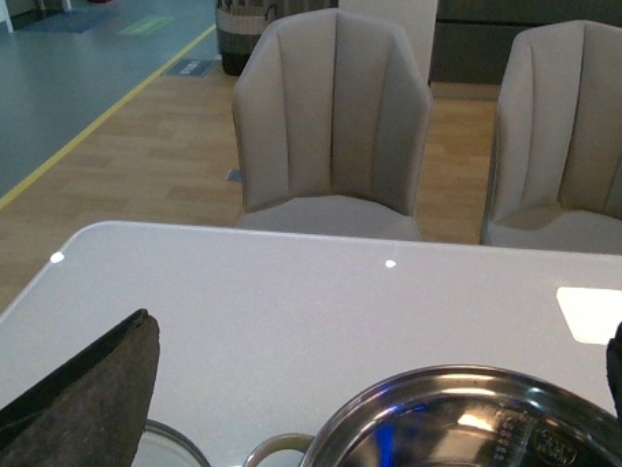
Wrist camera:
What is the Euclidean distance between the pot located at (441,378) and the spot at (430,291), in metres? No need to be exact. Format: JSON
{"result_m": 0.32}
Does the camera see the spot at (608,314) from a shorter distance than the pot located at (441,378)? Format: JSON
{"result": false}
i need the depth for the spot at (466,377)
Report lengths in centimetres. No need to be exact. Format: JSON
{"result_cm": 38}
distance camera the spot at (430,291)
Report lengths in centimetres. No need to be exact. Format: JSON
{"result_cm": 69}
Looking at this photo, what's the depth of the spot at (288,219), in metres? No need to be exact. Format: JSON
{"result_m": 1.41}
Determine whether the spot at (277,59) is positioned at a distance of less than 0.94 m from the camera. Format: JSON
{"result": false}
